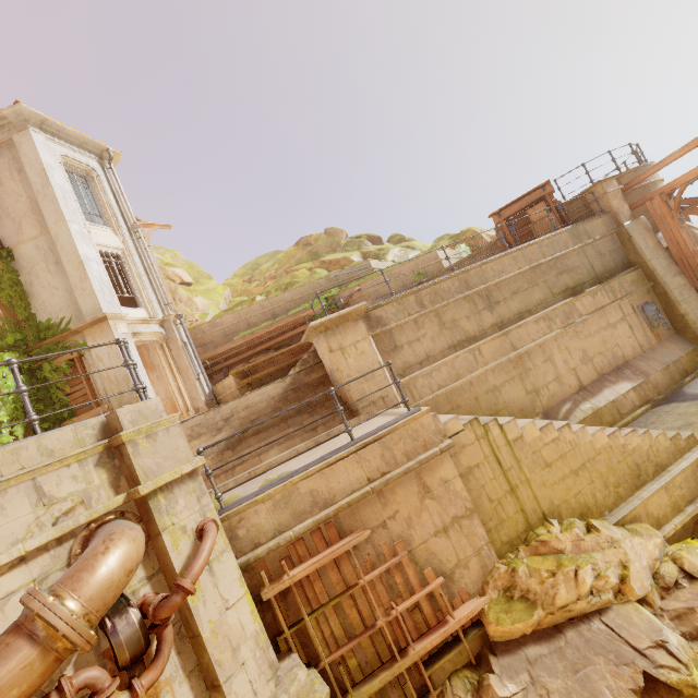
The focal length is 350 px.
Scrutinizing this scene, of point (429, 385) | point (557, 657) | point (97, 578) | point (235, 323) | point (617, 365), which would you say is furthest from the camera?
point (235, 323)

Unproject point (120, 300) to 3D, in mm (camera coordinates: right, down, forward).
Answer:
(-10976, -2331, 16766)

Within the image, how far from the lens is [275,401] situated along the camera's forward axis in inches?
379

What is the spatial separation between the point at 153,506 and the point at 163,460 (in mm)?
529

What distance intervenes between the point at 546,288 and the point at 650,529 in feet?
22.6

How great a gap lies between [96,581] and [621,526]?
8104 millimetres

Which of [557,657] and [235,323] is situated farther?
[235,323]

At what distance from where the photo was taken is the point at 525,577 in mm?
5719

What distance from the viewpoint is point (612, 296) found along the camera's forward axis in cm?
1120

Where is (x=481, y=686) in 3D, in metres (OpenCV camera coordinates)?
(1.90, 4.83, 4.99)

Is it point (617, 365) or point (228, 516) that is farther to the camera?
point (617, 365)

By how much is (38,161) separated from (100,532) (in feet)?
51.1

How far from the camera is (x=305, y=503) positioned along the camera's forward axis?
539 centimetres

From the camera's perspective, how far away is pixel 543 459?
258 inches

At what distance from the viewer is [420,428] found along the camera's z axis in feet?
19.8

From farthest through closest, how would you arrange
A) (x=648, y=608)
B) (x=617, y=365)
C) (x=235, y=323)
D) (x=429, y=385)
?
1. (x=235, y=323)
2. (x=617, y=365)
3. (x=429, y=385)
4. (x=648, y=608)

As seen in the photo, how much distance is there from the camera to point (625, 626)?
5207mm

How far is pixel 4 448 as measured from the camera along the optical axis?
3.67 m

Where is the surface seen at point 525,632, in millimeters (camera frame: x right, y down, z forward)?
(2723, 4375, 5395)

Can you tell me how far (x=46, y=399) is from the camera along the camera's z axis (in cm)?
1202

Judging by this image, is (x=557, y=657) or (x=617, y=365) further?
(x=617, y=365)

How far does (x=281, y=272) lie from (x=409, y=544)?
27115mm

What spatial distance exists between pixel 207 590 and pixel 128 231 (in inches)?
625
